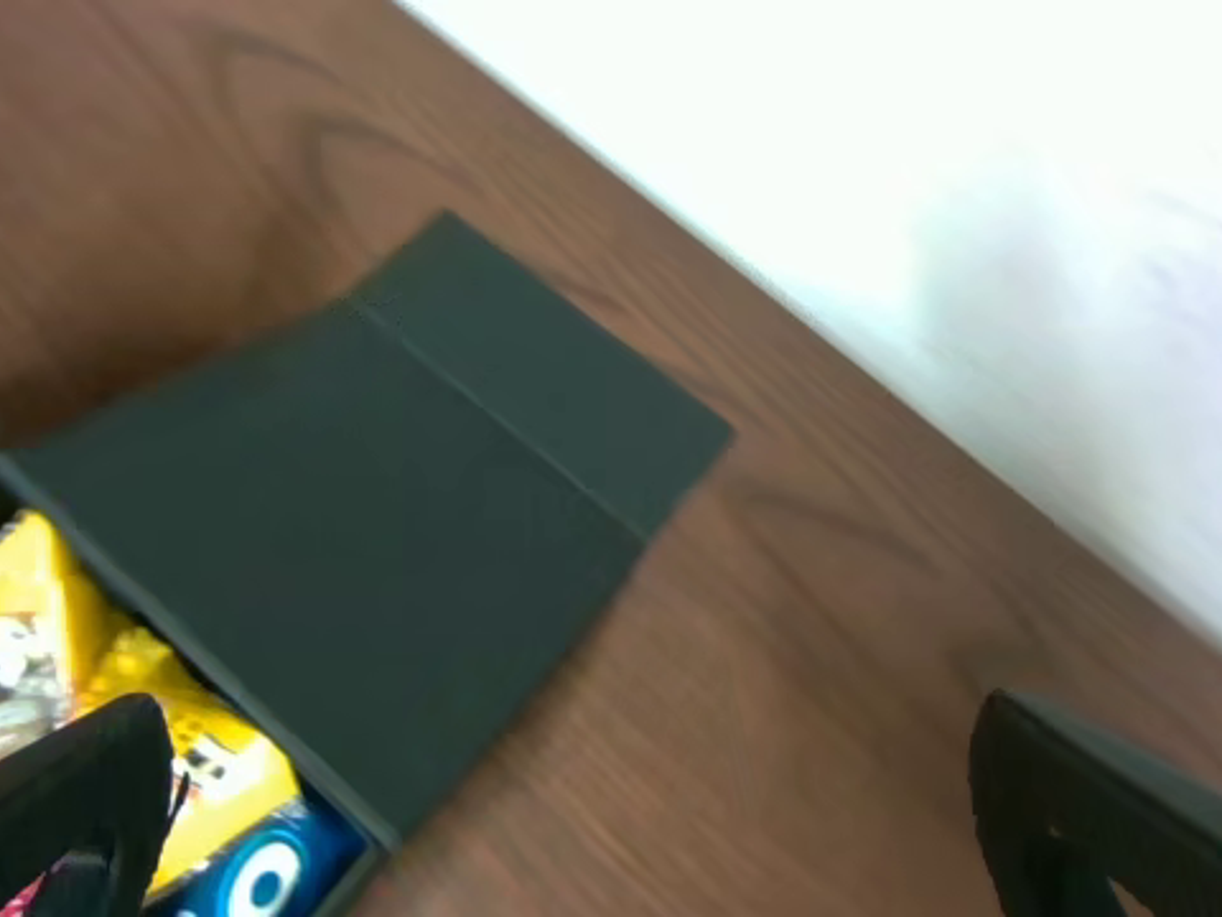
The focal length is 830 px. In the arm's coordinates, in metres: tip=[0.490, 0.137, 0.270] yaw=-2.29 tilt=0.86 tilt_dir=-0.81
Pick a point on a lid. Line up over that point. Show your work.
Lid: pixel (370, 505)
Spot straight below the gripper: (492, 806)
Offset right in the picture ≈ -0.057 m
Offset up in the picture ≈ 0.118 m
Picture right, in the arm's axes = (cos(yaw), sin(yaw)) = (cos(-2.29), sin(-2.29)) = (-0.659, -0.752)
Picture up, in the arm's axes = (-sin(yaw), cos(yaw)) = (0.752, -0.659)
Move = offset right · picture right + offset up · picture up = -0.057 · (-0.659, -0.752) + 0.118 · (0.752, -0.659) = (0.126, -0.035) m
Target = tip + move = (0.490, 0.137) + (0.126, -0.035) = (0.616, 0.102) m
Length of the move = √(0.126² + (-0.035)²) = 0.131 m
Lined up already (within 0.02 m)? 0.131 ≥ 0.02, so no
